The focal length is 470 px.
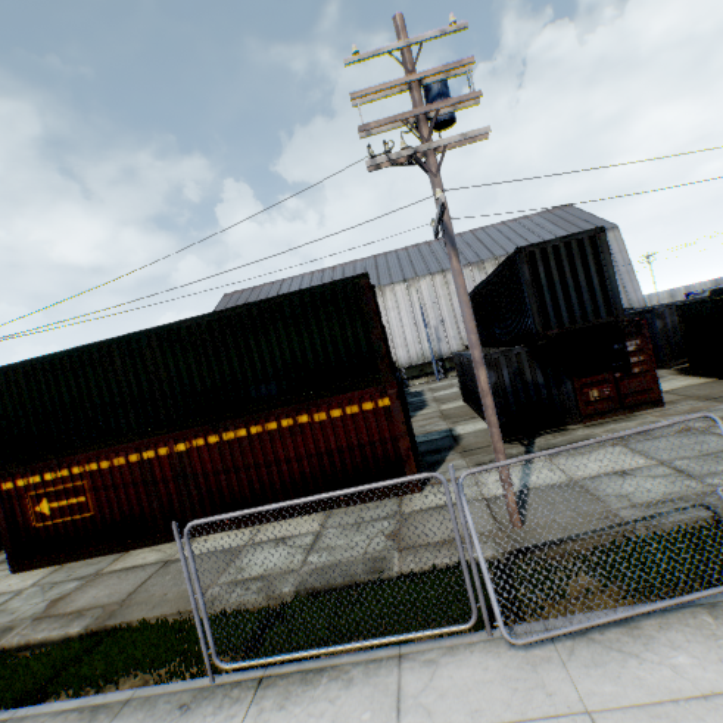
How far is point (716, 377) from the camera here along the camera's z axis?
17907 millimetres

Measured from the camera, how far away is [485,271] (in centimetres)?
5129

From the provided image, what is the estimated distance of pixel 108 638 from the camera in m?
8.33

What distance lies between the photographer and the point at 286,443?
507 inches

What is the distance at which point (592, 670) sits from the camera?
4987 millimetres

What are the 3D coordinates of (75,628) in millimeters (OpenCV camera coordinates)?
(-5530, 5144, 9057)

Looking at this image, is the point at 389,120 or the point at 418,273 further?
the point at 418,273

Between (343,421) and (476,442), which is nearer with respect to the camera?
(343,421)

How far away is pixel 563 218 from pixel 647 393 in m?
47.7

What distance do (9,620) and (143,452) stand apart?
4604mm

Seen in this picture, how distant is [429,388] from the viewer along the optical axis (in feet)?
138

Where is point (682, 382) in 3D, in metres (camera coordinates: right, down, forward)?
(12.75, 0.79, 18.78)

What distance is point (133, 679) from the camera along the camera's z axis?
724cm

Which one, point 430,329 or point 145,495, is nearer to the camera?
point 145,495

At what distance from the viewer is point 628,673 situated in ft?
15.9

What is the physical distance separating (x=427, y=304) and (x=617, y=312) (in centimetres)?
3788

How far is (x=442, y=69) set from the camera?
872cm

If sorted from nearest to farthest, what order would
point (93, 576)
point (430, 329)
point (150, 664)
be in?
1. point (150, 664)
2. point (93, 576)
3. point (430, 329)

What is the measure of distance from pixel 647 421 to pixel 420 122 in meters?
11.1

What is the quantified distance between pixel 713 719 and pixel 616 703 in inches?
30.0

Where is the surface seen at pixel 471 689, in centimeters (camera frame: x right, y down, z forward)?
(120, 357, 511)

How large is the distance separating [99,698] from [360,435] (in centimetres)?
762

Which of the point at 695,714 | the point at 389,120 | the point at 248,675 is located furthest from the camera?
the point at 389,120
